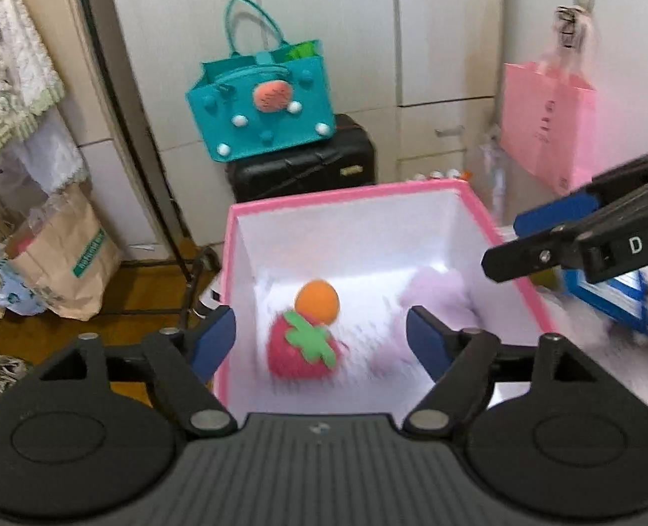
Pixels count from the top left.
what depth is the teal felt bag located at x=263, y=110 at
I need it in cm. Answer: 70.8 cm from the camera.
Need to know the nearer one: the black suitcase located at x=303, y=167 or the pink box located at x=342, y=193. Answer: That would be the pink box.
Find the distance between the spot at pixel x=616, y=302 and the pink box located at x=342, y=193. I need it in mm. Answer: roughly 289 mm
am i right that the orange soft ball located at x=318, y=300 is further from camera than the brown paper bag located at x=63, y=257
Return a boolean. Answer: false
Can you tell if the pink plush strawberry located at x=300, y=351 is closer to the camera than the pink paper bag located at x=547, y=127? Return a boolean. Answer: true
